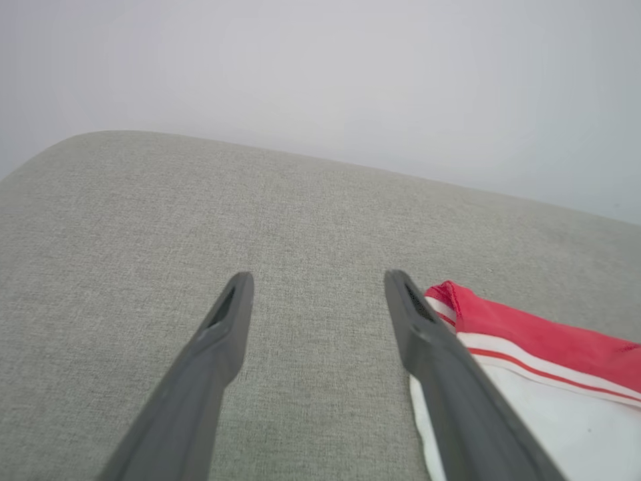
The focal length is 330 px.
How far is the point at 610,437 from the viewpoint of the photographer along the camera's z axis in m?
0.185

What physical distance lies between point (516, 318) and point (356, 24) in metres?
0.419

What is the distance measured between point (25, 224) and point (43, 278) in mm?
67

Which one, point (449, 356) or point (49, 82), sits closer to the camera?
point (449, 356)

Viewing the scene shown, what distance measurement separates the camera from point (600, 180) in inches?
24.37

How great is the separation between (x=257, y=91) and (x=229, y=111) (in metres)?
0.057

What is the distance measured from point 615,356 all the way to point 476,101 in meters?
0.427

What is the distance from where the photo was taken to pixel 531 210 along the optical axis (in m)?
0.319

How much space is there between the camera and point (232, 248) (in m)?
0.245

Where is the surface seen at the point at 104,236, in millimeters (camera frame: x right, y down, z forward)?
(-161, -3, 242)

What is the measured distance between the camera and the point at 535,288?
0.796 ft

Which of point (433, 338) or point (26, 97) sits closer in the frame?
point (433, 338)

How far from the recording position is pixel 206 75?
0.472m

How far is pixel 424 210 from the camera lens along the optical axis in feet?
0.987

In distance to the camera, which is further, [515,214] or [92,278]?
[515,214]

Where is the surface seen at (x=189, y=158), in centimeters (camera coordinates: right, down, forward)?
(-13.5, -8.6, 33.8)

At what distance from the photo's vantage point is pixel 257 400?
174mm

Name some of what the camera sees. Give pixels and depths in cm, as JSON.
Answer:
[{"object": "garment", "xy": [563, 374], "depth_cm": 20.5}]
